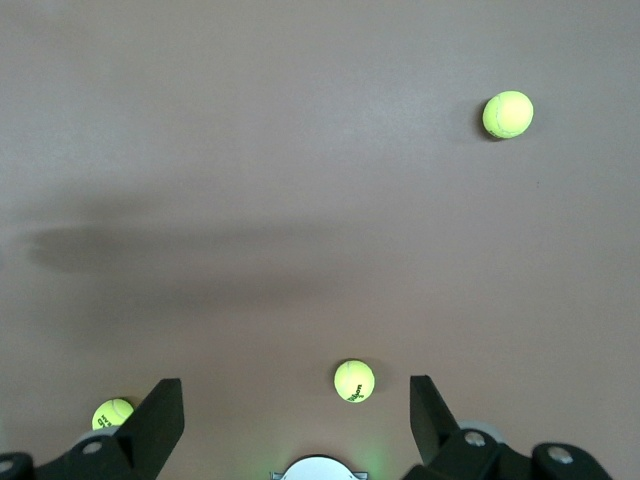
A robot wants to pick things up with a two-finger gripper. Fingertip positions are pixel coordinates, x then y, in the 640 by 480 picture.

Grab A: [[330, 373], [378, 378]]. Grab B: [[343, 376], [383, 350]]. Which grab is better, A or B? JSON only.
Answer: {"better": "A", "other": "finger_hits_object"}

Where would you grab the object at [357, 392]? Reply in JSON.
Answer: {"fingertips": [[329, 378], [379, 377]]}

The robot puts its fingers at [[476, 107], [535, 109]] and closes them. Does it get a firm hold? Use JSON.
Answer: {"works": true}

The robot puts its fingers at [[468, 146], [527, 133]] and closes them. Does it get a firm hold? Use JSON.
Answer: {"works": false, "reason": "slips"}

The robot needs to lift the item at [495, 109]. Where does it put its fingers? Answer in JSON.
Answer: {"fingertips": [[500, 86], [510, 144]]}

